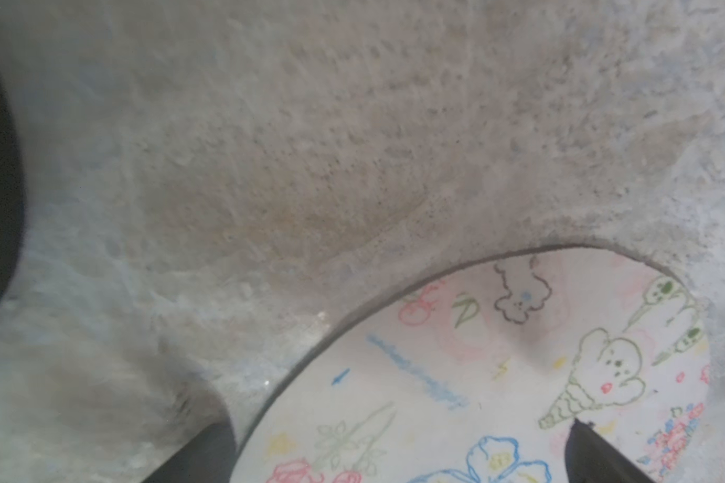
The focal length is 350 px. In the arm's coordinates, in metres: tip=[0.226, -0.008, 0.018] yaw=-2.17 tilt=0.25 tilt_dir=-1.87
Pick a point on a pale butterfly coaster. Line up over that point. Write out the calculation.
Pale butterfly coaster: at (412, 436)
Going straight down, the gripper lands at: (397, 399)
Gap right in the image ~ 0.004 m
Gap up in the image ~ -0.015 m
Image right, in the arm's axes = (cos(yaw), sin(yaw)) = (cos(-2.17), sin(-2.17)) = (-0.564, -0.826)
Image up, in the arm's axes = (-sin(yaw), cos(yaw)) = (0.826, -0.564)
Move = gap right * image right + gap up * image up = 0.004 * (-0.564, -0.826) + (-0.015) * (0.826, -0.564) = (-0.015, 0.005) m
Target = tip + move = (0.226, -0.008) + (-0.015, 0.005) = (0.211, -0.003) m
Distance to move = sqrt((-0.015)**2 + 0.005**2) = 0.016 m
Lined up before the move (within 0.02 m)? 0.016 < 0.02, so yes
